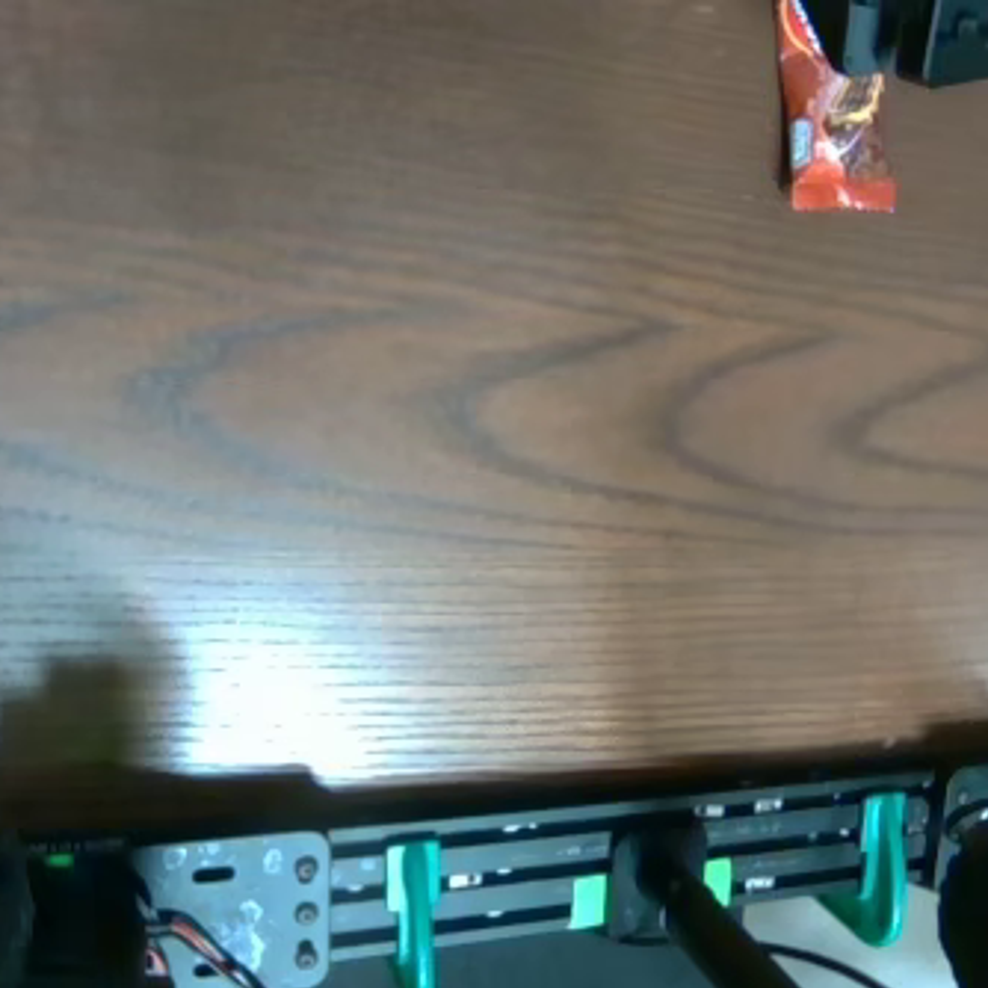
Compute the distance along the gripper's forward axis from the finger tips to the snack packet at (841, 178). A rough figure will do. 37 centimeters from the fingertips.
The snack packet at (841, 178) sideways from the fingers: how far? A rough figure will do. 16 centimeters right, approximately.
